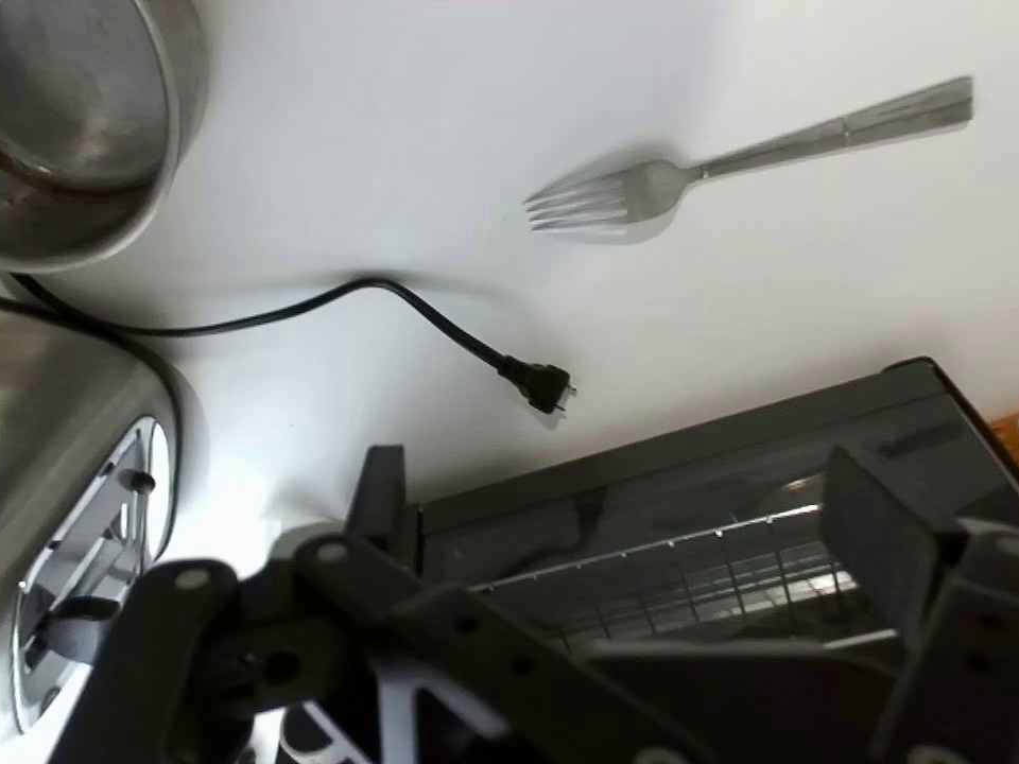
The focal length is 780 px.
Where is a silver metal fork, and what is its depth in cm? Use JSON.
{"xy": [720, 168], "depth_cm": 38.2}
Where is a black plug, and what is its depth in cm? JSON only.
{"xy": [540, 385], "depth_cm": 44.2}
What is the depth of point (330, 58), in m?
0.361
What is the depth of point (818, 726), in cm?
8.4
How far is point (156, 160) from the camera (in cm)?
37.6
